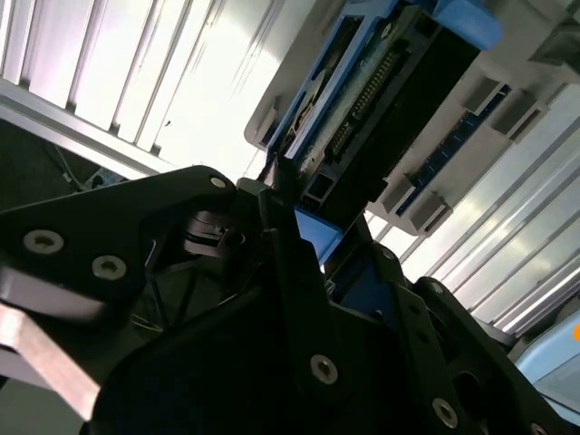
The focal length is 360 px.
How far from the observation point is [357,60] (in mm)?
132

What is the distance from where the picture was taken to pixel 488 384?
0.09 metres

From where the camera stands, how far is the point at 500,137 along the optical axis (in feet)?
1.05

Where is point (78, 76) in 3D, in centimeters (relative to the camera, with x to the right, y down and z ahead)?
(-18.1, -12.0, 30.7)

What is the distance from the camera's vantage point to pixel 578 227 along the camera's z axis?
14.79 inches

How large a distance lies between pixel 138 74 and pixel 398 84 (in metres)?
0.27

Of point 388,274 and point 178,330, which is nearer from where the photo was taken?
point 178,330

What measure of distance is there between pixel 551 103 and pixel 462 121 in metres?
0.09

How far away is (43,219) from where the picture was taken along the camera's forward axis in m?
0.07

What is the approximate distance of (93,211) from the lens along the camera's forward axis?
0.252 ft

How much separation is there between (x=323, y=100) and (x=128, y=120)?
0.24 metres

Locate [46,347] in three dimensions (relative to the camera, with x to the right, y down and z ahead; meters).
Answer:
(-0.041, 0.022, 0.061)

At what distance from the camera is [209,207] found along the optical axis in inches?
4.02

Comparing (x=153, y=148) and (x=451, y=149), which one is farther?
(x=153, y=148)

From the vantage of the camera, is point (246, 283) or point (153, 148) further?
point (153, 148)

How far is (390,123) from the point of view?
0.11 metres

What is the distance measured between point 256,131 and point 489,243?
0.28 metres

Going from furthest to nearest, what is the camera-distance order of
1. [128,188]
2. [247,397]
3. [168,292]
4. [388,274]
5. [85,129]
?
[168,292] > [85,129] > [388,274] > [128,188] > [247,397]

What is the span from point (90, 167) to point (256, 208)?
4.279ft

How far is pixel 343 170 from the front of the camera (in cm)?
12.2

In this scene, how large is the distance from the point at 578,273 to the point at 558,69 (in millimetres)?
261

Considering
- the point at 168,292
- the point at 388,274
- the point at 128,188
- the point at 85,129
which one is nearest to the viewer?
the point at 128,188

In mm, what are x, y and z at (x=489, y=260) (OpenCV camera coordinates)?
(225, 50, 398)
